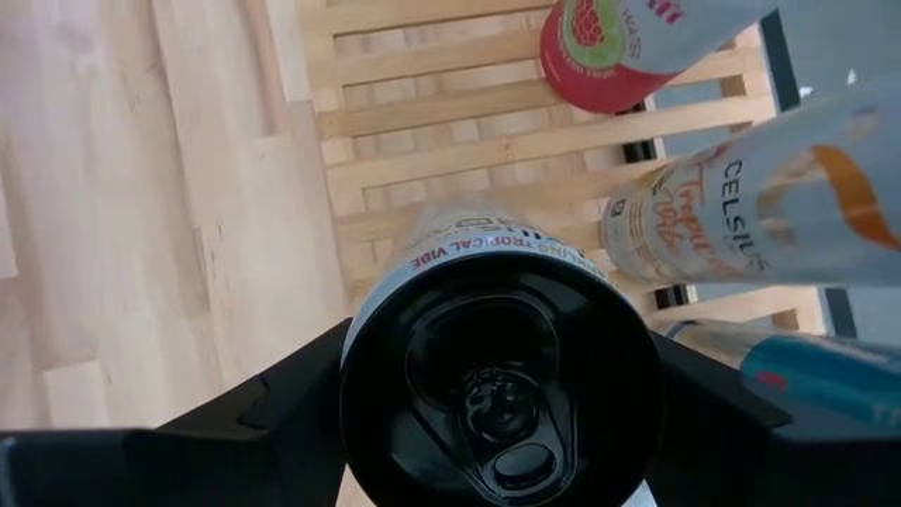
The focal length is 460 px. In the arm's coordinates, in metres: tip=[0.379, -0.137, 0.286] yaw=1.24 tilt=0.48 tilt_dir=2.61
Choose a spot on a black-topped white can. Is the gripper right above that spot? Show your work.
Black-topped white can: pixel (500, 372)
Spot straight below the gripper: (490, 333)
Error right in the picture ≈ -0.005 m (measured parallel to the ground, though from here the point appears right of the landing spot)
Error up in the picture ≈ -0.005 m
Picture right, in the arm's axes = (cos(yaw), sin(yaw)) = (cos(1.24), sin(1.24)) = (0.325, 0.946)
Picture up, in the arm's axes = (-sin(yaw), cos(yaw)) = (-0.946, 0.325)
Move = error right * picture right + error up * picture up = -0.005 * (0.325, 0.946) + (-0.005) * (-0.946, 0.325) = (0.003, -0.006) m
New position = tip + move = (0.379, -0.137) + (0.003, -0.006) = (0.382, -0.143) m
Distance to move = sqrt(0.003^2 + (-0.006)^2) = 0.007 m
Lined up (within 0.02 m)? 0.007 < 0.02, so yes
